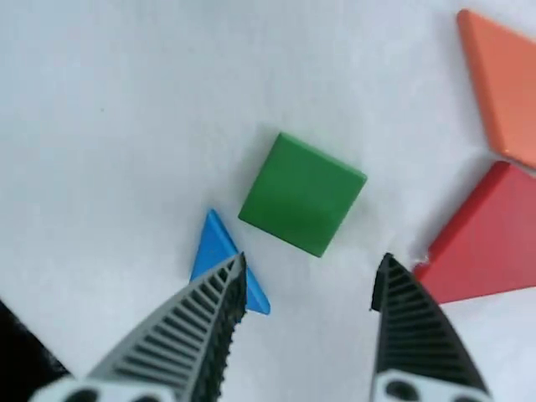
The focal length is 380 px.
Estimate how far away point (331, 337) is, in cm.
16.1
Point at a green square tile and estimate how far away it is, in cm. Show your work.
Pixel: (301, 195)
Opposite edges: (258, 173), (344, 218)
Span in pixels = √((344 − 258)² + (218 − 173)²) = 97 px
Real span ≈ 3.6 cm
Distance = focal length × real span / span in pixels = 380 × 3.6 / 97 = 14.1 cm
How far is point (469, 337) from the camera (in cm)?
15.7
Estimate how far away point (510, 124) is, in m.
0.128
